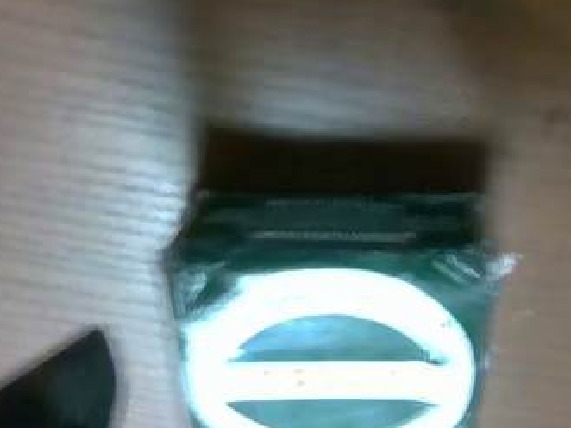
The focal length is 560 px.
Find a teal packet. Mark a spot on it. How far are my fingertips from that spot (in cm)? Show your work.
Where the fingertips would meet: pixel (368, 365), depth: about 9.5 cm
Teal packet: pixel (333, 290), depth: about 10.0 cm
Forward = object depth - fingertip depth = 10.0 - 9.5 = 0.5 cm
Right of the fingertips: about -0.6 cm
Down from the fingertips: about -1.1 cm
Distance = sqrt(forward^2 + right^2 + down^2) = sqrt(0.5^2 + (-0.6)^2 + (-1.1)^2) = 1.3 cm
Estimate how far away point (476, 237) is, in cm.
10.6
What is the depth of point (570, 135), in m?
0.12
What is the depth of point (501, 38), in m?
0.11
